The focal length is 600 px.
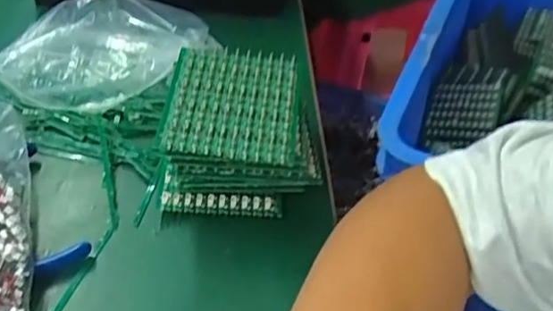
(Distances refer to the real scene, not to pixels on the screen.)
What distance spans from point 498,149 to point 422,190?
0.050 meters

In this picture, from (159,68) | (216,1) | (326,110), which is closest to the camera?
(159,68)

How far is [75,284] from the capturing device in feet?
1.179

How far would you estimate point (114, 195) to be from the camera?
39.7 cm

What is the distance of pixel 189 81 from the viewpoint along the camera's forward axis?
382 mm

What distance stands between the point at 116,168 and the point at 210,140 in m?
0.101

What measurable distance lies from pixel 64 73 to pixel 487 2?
0.661 metres

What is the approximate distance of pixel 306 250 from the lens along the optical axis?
0.387 m

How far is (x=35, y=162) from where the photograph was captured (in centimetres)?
42.1

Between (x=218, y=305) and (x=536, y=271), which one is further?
(x=218, y=305)

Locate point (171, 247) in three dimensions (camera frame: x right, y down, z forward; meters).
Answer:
(-0.067, 0.058, 0.376)

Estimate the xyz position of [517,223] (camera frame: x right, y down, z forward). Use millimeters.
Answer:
(122, 34, 312)

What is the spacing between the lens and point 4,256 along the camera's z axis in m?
0.324

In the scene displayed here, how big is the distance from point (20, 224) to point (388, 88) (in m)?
1.826

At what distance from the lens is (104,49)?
1.586 feet

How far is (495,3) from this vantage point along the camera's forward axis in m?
0.915

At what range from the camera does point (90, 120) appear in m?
0.433

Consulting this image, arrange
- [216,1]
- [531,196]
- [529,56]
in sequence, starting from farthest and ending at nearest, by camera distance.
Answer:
1. [529,56]
2. [216,1]
3. [531,196]

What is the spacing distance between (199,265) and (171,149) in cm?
7.5

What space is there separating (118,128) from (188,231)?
10.8cm

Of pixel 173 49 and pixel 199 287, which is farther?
pixel 173 49

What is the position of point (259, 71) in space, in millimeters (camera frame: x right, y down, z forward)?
(-11, -55, 395)

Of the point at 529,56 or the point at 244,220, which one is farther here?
the point at 529,56
